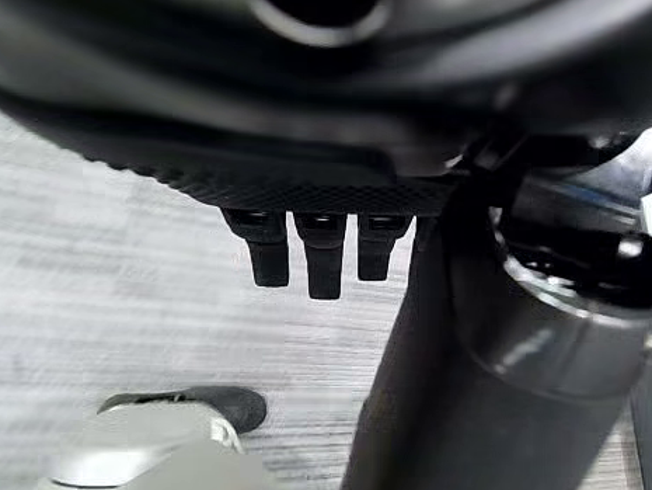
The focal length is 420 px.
the spot at pixel (271, 419) range from camera:
59.5 centimeters.
the spot at pixel (637, 249) range from camera:
6.4 centimeters.
the spot at pixel (593, 14) range from camera:
4.5 centimeters.
the spot at pixel (318, 179) range from camera:
8.0 centimeters.
the spot at pixel (269, 125) range from camera:
6.4 centimeters.
